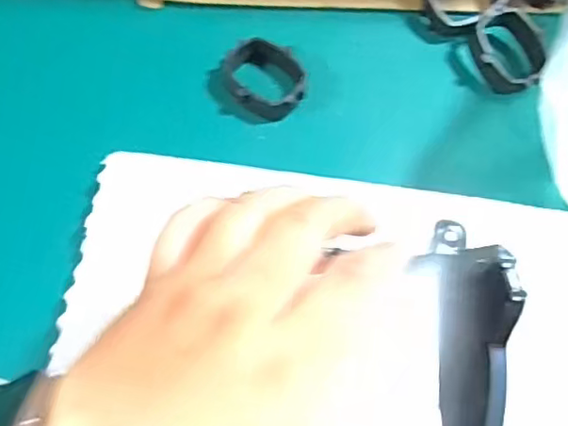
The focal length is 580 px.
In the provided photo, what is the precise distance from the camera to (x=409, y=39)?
1.173 ft

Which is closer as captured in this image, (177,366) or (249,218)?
(177,366)

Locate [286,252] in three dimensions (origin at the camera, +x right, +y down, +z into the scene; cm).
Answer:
(0.1, 1.3, 19.2)

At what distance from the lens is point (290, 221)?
198 mm

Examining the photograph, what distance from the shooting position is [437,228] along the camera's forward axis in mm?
255

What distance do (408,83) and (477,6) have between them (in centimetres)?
7.2

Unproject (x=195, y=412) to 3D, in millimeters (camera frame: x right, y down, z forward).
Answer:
(-25, 57, 165)

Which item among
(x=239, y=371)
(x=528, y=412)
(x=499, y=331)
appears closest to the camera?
(x=239, y=371)

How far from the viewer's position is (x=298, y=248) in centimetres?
19.2

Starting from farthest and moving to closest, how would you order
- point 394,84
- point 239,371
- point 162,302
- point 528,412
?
point 394,84, point 528,412, point 162,302, point 239,371

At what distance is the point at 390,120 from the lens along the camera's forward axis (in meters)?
0.342

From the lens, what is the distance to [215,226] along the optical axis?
0.650 feet

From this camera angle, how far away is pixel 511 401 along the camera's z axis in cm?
27.3

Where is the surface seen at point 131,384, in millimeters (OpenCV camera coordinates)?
(-46, 51, 174)

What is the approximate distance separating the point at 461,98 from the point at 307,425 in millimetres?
236

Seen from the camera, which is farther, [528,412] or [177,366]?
[528,412]

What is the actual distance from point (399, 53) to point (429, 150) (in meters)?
0.069

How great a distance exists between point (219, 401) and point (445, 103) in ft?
0.797

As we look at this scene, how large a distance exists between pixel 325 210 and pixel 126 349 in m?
0.081

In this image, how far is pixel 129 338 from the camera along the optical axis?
18.6cm

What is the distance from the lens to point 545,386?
27.1 centimetres

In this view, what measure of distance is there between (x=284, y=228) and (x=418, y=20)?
0.741 feet
